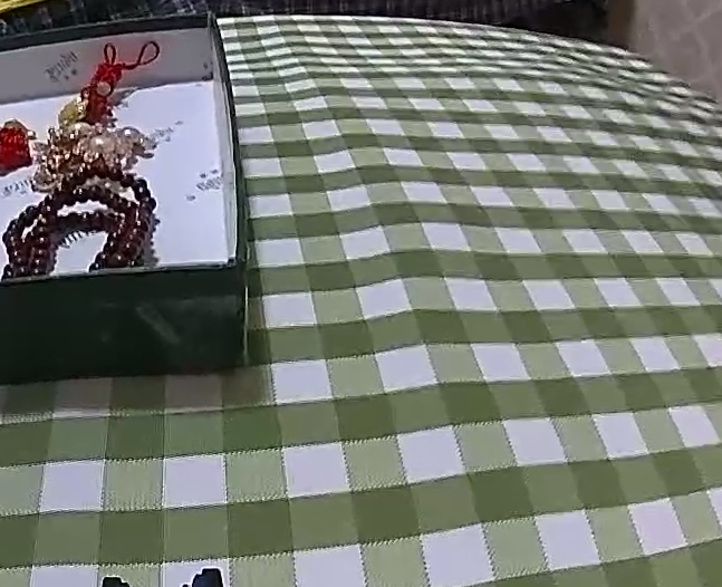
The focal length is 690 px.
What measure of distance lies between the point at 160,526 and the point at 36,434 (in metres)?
0.043

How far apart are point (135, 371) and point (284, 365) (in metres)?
0.040

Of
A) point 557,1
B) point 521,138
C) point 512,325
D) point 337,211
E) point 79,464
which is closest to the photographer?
point 79,464

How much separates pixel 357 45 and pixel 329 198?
0.232m

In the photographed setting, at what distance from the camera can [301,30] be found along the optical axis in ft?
1.497

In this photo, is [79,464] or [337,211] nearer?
[79,464]

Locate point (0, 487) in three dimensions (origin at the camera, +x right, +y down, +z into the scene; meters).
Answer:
(-0.085, 0.045, 0.141)

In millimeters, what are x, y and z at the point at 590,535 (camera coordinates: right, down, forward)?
(58, 54, 153)

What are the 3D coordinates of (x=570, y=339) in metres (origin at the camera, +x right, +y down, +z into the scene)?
(0.066, 0.012, 0.206)

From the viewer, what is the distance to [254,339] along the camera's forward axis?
19.0 cm

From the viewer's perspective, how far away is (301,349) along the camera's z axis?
18.9 cm

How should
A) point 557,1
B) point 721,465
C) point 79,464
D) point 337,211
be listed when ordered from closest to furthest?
point 79,464 < point 721,465 < point 337,211 < point 557,1

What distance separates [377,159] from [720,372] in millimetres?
153

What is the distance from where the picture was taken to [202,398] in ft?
0.562

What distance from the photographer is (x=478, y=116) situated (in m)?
0.326

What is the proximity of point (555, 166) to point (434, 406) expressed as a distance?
0.162 m

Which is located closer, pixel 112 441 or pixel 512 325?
pixel 112 441

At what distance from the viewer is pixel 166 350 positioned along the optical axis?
170 millimetres

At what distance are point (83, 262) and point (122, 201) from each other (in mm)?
25

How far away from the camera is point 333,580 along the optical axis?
5.35 inches

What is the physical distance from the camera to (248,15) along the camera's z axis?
687mm

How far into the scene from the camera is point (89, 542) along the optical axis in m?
0.134
